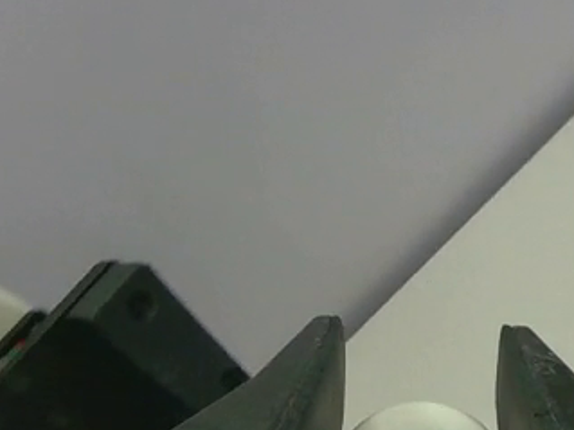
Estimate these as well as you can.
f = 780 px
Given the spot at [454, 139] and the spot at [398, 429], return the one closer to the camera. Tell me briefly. The closer one is the spot at [398, 429].
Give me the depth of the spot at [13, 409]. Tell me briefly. 20.0 centimeters from the camera.
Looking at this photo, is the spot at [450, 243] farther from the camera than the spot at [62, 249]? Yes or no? Yes
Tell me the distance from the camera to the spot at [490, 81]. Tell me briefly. Roughly 77.7 centimeters from the viewpoint.
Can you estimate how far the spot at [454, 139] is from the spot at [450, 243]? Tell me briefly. Around 10.9 centimeters, point to point.
